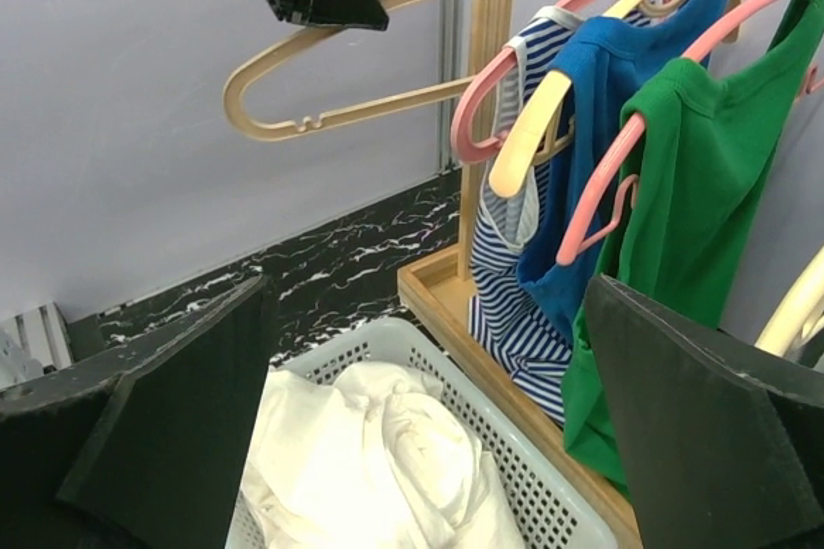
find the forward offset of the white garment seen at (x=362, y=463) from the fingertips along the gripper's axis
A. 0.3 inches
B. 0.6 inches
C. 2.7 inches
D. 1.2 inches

C. 2.7 inches

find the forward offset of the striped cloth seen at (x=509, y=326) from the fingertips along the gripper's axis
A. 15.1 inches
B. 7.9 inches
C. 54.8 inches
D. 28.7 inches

B. 7.9 inches

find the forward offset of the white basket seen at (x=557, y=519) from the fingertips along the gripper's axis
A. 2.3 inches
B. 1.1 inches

B. 1.1 inches

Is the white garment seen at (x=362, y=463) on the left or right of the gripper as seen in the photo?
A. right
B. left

B. left

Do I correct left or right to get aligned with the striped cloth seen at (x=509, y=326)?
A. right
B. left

A. right

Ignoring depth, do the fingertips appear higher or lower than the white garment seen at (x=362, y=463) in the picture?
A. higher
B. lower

A. higher

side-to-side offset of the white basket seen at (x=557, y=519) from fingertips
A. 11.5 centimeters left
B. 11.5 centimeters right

B. 11.5 centimeters right

